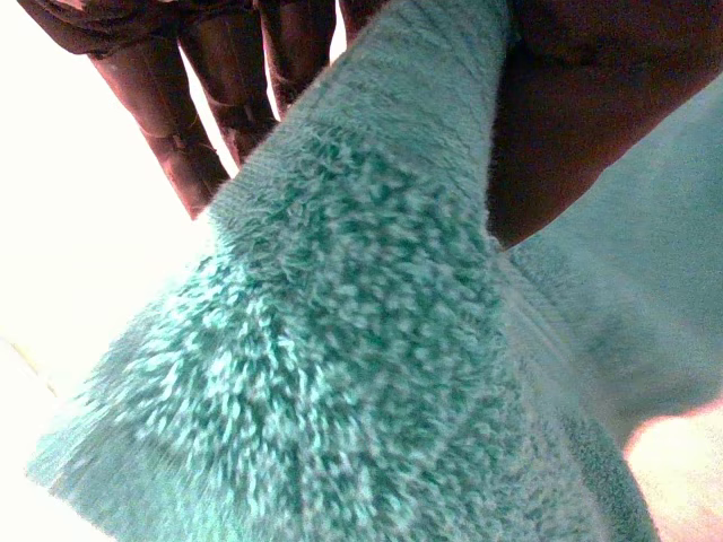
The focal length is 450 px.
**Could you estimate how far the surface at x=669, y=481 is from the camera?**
roughly 16.3 in

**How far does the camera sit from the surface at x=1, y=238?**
roughly 22.1 in

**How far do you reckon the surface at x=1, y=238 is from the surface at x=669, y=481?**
roughly 31.6 in

